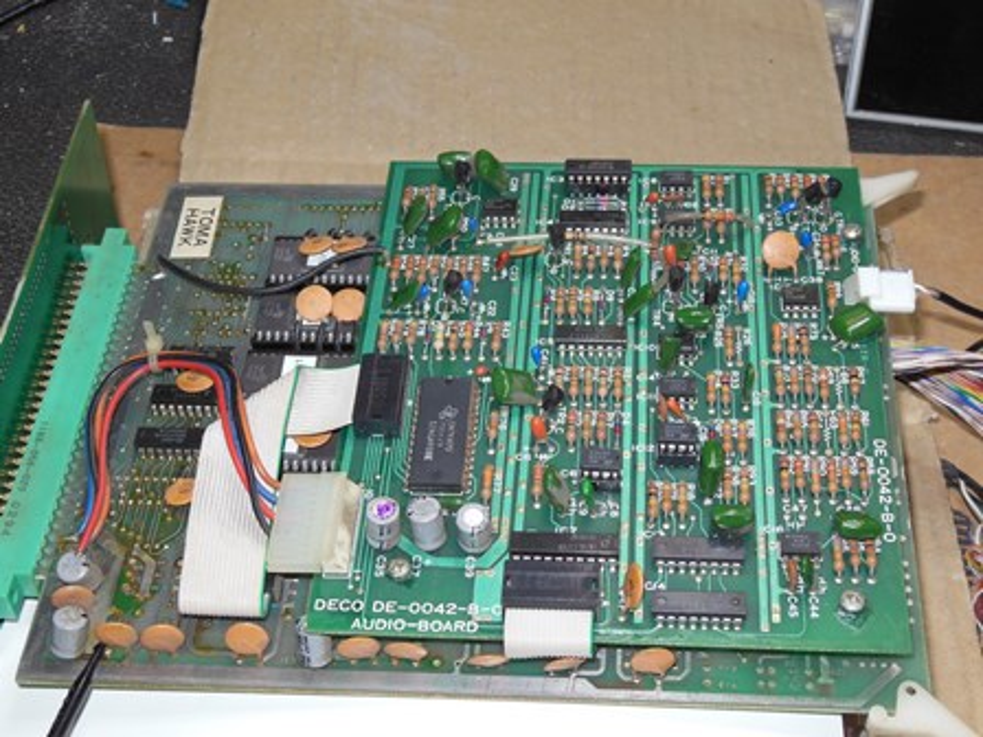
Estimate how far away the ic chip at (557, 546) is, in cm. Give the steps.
Edges: (509, 543), (618, 546)
Actual size ≈ 2.6 cm
Size in the image = √((618 − 509)² + (546 − 543)²) = 109 px
Focal length ≈ 1420 px
Distance = focal length × actual size ÷ size in the image = 1420 × 2.6 ÷ 109 = 33.9 cm
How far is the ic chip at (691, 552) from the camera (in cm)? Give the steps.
Edges: (649, 548), (745, 551)
Actual size ≈ 2.3 cm
Size in the image = √((745 − 649)² + (551 − 548)²) = 96 px
Distance = focal length × actual size ÷ size in the image = 1420 × 2.3 ÷ 96 = 34.0 cm
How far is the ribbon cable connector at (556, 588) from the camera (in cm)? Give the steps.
Edges: (503, 584), (599, 586)
Actual size ≈ 2.3 cm
Size in the image = √((599 − 503)² + (586 − 584)²) = 96 px
Distance = focal length × actual size ÷ size in the image = 1420 × 2.3 ÷ 96 = 34.0 cm
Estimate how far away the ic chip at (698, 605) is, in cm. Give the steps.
Edges: (650, 604), (746, 606)
Actual size ≈ 2.3 cm
Size in the image = √((746 − 650)² + (606 − 604)²) = 96 px
Distance = focal length × actual size ÷ size in the image = 1420 × 2.3 ÷ 96 = 34.0 cm
